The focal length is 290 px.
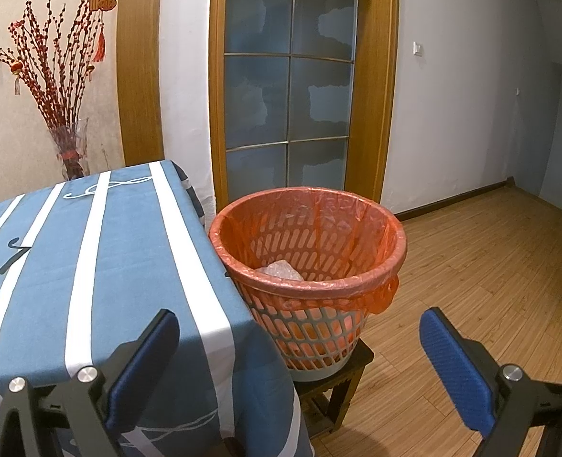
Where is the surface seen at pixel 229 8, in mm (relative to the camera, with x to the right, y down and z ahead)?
(-273, -1081, 1137)

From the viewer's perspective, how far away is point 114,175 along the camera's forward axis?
60.9 cm

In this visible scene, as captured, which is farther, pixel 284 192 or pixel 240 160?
pixel 240 160

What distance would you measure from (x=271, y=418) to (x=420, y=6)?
206.2 centimetres

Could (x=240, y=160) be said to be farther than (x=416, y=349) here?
Yes

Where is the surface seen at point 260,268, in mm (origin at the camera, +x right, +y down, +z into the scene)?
(-37, 72, 530)

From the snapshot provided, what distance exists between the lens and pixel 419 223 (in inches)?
79.12

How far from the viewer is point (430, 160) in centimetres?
192.2

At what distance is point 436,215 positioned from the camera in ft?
6.993

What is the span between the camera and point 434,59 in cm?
151.1

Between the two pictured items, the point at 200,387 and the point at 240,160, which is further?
the point at 240,160

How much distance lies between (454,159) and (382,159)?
3.142ft

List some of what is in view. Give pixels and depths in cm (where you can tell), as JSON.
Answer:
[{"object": "wood-framed glass door", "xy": [290, 76]}, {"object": "low dark stool", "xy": [336, 378], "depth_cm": 49.5}, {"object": "orange liner", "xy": [309, 248], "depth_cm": 57.8}]

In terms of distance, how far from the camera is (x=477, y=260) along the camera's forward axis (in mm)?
1576

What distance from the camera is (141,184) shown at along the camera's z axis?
0.552m

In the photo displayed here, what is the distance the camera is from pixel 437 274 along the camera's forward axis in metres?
1.484

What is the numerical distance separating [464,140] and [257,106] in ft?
5.741

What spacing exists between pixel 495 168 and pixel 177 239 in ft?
11.039
